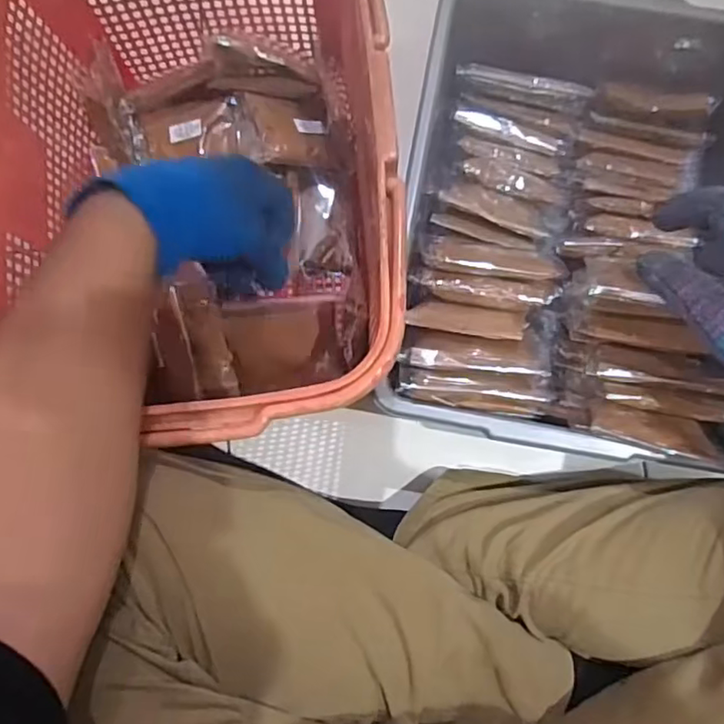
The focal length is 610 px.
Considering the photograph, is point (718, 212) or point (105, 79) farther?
point (105, 79)

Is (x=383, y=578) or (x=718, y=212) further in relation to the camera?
(x=383, y=578)

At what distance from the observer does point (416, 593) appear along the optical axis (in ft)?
1.39

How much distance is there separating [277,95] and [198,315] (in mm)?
216

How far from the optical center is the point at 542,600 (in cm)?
43.6

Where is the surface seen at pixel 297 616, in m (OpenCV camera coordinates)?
(-0.042, 0.168, 0.392)

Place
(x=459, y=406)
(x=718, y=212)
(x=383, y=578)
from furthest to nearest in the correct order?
(x=459, y=406)
(x=383, y=578)
(x=718, y=212)

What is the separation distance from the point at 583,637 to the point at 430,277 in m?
0.30

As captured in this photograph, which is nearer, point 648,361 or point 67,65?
point 648,361

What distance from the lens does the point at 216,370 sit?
0.53 meters

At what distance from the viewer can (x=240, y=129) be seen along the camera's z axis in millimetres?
576

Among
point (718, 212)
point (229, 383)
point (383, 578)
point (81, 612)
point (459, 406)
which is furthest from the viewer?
point (229, 383)

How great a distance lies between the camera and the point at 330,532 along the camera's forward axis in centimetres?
42.6

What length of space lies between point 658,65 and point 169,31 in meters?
0.45

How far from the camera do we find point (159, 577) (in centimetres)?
35.1

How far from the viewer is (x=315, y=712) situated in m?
0.39

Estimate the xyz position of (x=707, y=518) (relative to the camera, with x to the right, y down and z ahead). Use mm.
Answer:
(236, 107, 397)

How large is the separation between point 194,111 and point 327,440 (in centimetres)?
33.1

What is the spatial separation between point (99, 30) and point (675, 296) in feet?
1.69

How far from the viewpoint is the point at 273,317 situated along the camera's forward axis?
0.52 meters

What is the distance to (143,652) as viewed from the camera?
34.0cm

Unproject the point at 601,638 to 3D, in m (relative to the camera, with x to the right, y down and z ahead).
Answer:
(0.172, 0.199, 0.417)

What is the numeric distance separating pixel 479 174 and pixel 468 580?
1.187 ft
